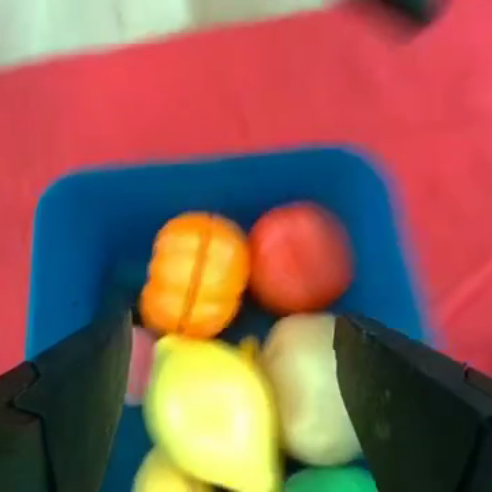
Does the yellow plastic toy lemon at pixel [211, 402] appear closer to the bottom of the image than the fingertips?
yes
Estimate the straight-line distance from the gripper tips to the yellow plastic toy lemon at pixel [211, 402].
4.6 cm
